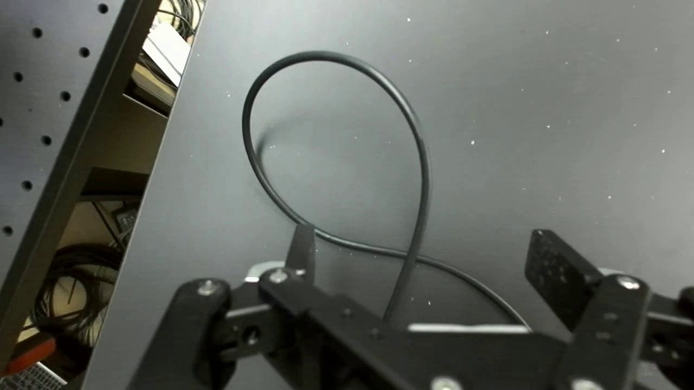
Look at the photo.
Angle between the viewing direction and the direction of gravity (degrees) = 5
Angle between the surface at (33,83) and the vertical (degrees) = 89
